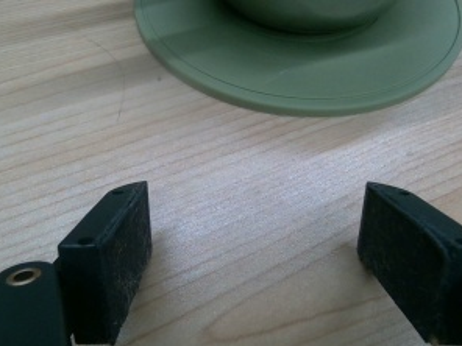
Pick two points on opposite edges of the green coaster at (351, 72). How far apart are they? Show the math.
Actual size ≈ 13.0 cm
Edge pixels: (156, 57), (456, 57)
Apparent size = 456 - 156 = 300 px
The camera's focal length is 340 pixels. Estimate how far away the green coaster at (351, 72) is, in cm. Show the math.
Depth = focal length × actual size / apparent size = 340 × 13.0 / 300 = 14.7 cm
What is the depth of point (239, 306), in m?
0.098
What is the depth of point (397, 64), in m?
0.142
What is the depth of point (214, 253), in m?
0.106
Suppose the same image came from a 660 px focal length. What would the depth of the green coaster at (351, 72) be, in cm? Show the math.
Depth = focal length × actual size / apparent size = 660 × 13.0 / 300 = 28.6 cm
